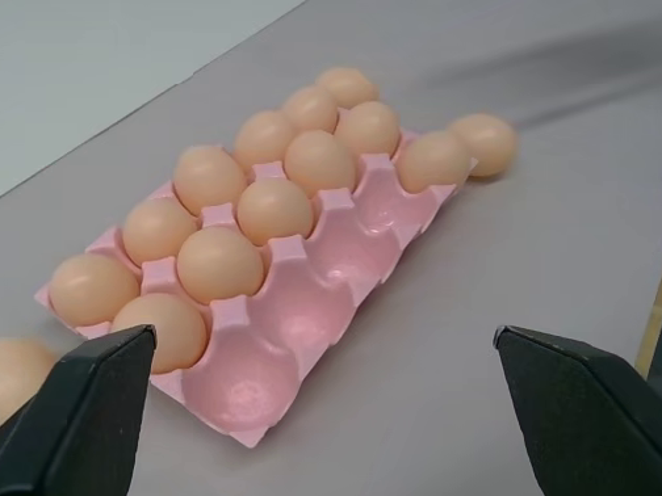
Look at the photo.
Compared to 0.021 m, is the egg at <220, 265> wider?
Answer: yes
